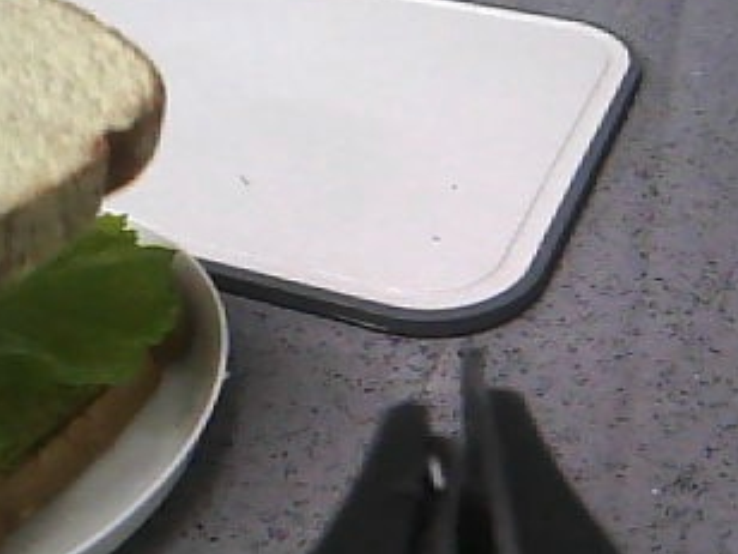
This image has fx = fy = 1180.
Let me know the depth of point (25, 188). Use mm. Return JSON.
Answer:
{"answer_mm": 274}
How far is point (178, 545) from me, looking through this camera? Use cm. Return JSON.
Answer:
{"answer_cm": 33.0}
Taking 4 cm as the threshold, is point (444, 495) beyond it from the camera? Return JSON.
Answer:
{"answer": true}
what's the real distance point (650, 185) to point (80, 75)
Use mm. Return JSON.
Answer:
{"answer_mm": 248}
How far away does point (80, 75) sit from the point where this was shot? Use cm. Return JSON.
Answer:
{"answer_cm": 30.1}
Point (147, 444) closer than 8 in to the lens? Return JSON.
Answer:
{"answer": false}
